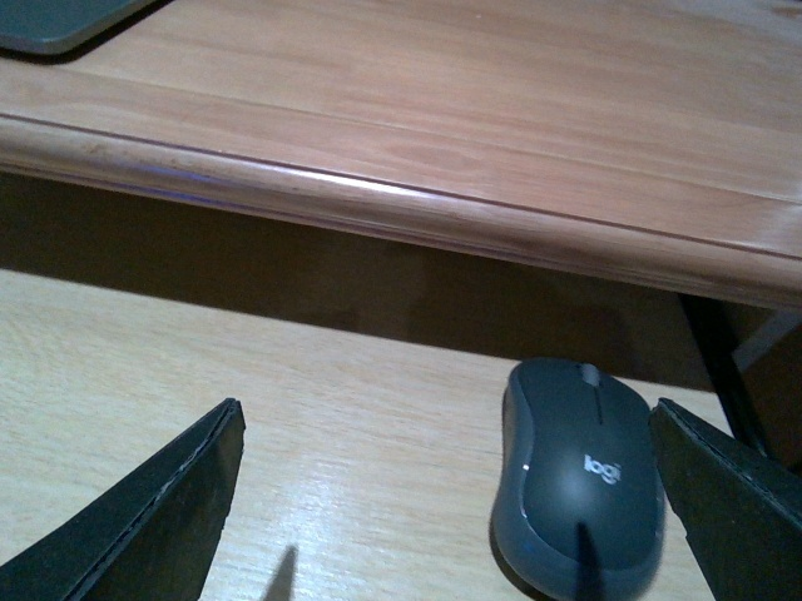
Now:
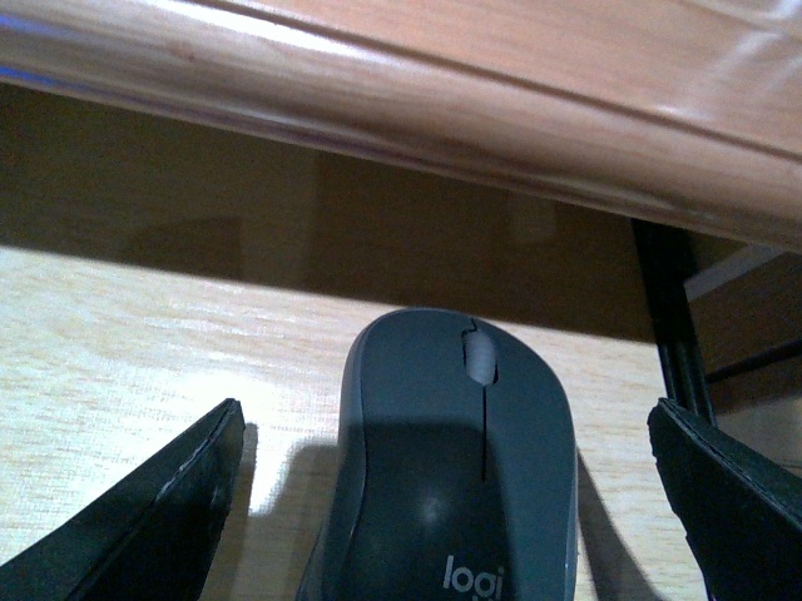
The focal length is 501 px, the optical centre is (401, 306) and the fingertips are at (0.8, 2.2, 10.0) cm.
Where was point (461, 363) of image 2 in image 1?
[580, 377]
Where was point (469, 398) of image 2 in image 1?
[587, 391]
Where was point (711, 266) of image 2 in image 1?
[748, 337]
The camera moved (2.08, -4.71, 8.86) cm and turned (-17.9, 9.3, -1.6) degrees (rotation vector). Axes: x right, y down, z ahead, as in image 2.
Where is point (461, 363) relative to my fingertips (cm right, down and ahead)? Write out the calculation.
Same point in image 1: (580, 377)
Lens distortion: small
Without the rotation = (580, 377) rotated by (17.9, -9.3, 1.6) degrees = (493, 223)
Disparity in y = 223 − 363 = -140 px
Pixels from centre = 223 − 306 = -83 px
Depth = (focal length × move down − pixels from centre × move ahead) / disparity = (501 × (-4.71) − (-83) × 8.86) / (-140) = (-2359.71 − (-735.38)) / (-140) = -1624.33 / (-140) = 11.6 cm
Right of the camera = (x − centre x) × depth / focal length = (461 − 401) × 11.6 / 501 = 1.4 cm
Down from the camera = (y − centre y) × depth / focal length = (363 − 306) × 11.6 / 501 = 1.3 cm
Offset = (right, down, depth) − fingertips = (1.4, 1.3, 11.6) − (0.8, 2.2, 10.0) = (0.6, -0.9, 1.6) cm
Would the fingertips close on that exact spot? no
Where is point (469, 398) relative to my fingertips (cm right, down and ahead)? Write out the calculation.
Same point in image 1: (587, 391)
Lens distortion: small
Without the rotation = (587, 391) rotated by (17.9, -9.3, 1.6) degrees = (498, 236)
Disparity in y = 236 − 398 = -162 px
Pixels from centre = 236 − 306 = -70 px
Depth = (focal length × move down − pixels from centre × move ahead) / disparity = (501 × (-4.71) − (-70) × 8.86) / (-162) = (-2359.71 − (-620.2)) / (-162) = -1739.51 / (-162) = 10.7 cm
Right of the camera = (x − centre x) × depth / focal length = (469 − 401) × 10.7 / 501 = 1.5 cm
Down from the camera = (y − centre y) × depth / focal length = (398 − 306) × 10.7 / 501 = 2.0 cm
Offset = (right, down, depth) − fingertips = (1.5, 2.0, 10.7) − (0.8, 2.2, 10.0) = (0.7, -0.2, 0.7) cm
Would the fingertips close on that exact spot? maybe
